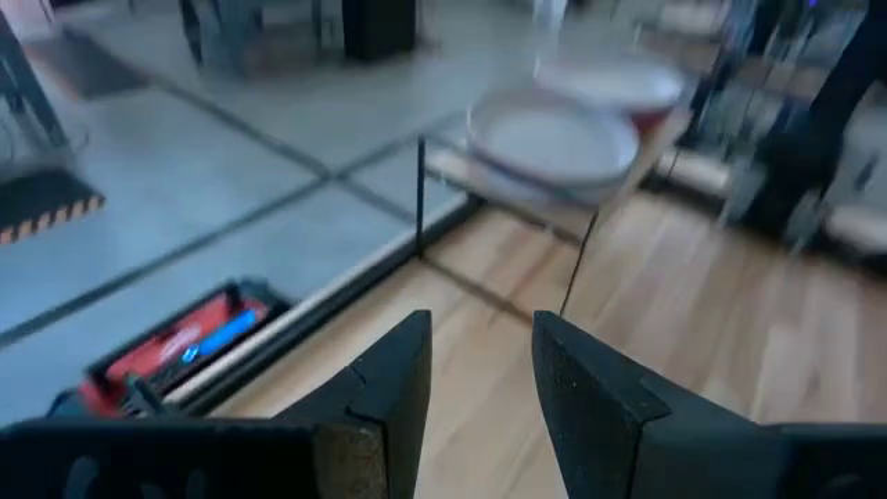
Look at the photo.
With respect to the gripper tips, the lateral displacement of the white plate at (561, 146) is 12 centimeters to the right.
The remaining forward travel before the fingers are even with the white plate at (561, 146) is 41 centimeters.
